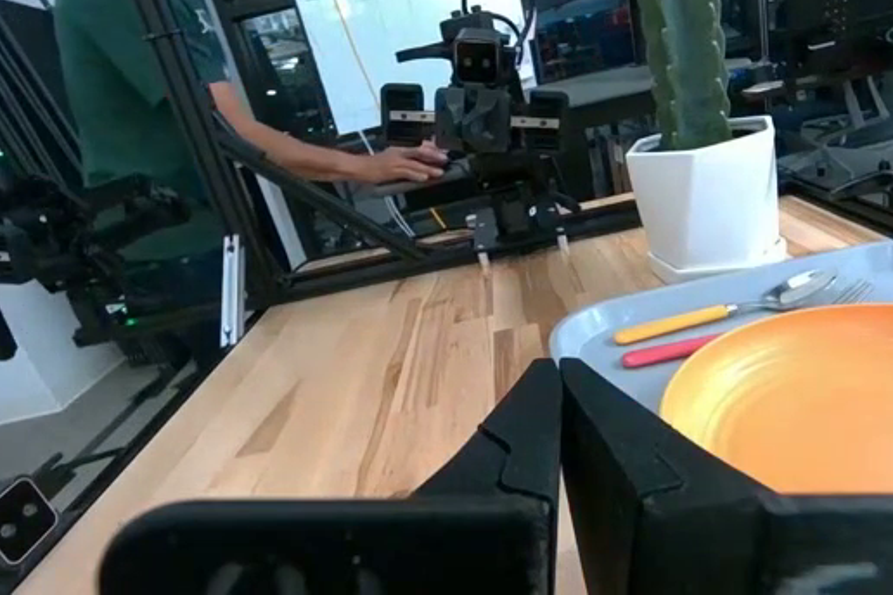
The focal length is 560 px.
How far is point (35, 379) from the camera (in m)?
2.790
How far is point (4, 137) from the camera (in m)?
2.537
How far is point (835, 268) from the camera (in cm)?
50.0
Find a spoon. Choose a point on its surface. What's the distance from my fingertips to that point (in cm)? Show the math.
Where the fingertips would meet: at (561, 380), depth ≈ 10.9 cm
Spoon: at (793, 293), depth ≈ 47.8 cm
Forward = object depth − fingertip depth = 47.8 − 10.9 = 36.9 cm
Right of the fingertips ≈ 23.4 cm
Down from the fingertips ≈ -1.2 cm
Distance = √(forward² + right² + down²) = √(36.9² + 23.4² + (-1.2)²) = 43.7 cm
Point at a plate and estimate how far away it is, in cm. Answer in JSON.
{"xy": [854, 398], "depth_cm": 35.1}
